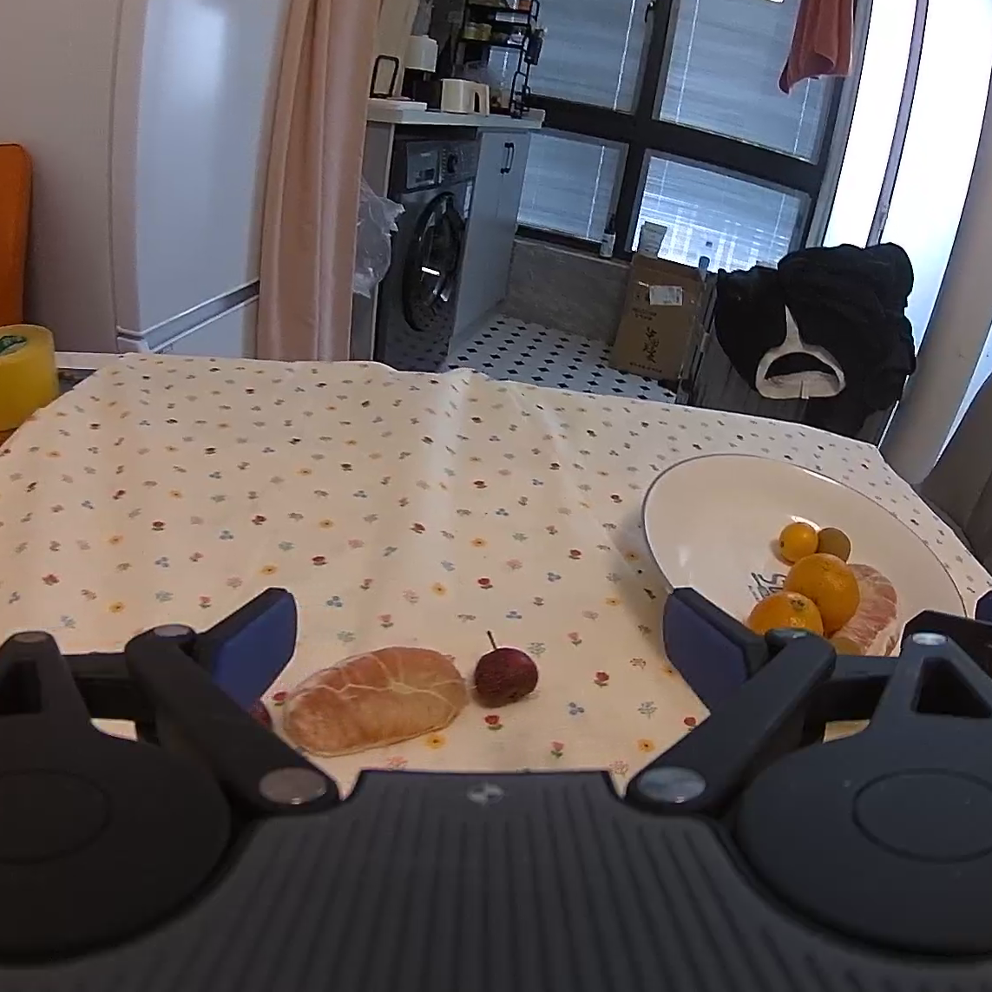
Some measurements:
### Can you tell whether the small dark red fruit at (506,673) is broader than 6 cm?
no

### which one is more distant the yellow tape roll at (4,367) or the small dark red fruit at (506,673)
Farther: the yellow tape roll

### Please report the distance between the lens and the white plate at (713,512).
Its depth is about 37.4 cm.

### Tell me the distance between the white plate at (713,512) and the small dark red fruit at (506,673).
Just about 18.8 cm.

